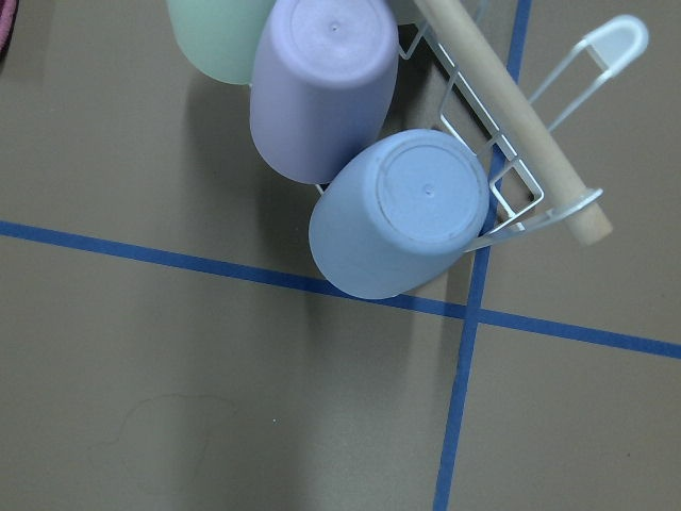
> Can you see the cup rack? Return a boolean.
True
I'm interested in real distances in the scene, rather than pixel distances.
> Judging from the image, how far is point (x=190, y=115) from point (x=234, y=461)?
My estimate is 24.7 cm.
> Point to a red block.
I don't see any red block in this image.
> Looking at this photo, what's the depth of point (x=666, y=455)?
Somewhere near 35.2 cm.
